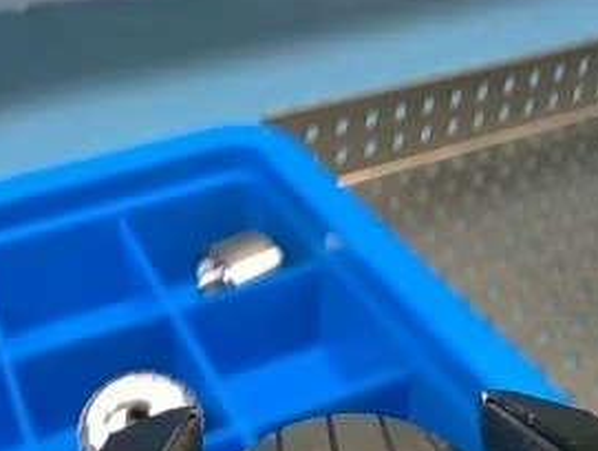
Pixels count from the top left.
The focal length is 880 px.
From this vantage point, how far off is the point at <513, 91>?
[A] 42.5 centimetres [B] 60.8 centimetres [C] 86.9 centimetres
[A]
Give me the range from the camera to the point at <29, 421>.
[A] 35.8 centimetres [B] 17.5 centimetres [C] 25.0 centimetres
[C]
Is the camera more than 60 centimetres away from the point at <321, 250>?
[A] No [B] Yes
[A]
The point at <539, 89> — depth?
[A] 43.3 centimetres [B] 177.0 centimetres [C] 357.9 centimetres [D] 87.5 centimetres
[A]
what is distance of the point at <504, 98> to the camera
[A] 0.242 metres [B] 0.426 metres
[B]
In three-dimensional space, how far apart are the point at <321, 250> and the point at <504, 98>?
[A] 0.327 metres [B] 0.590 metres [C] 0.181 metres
[C]
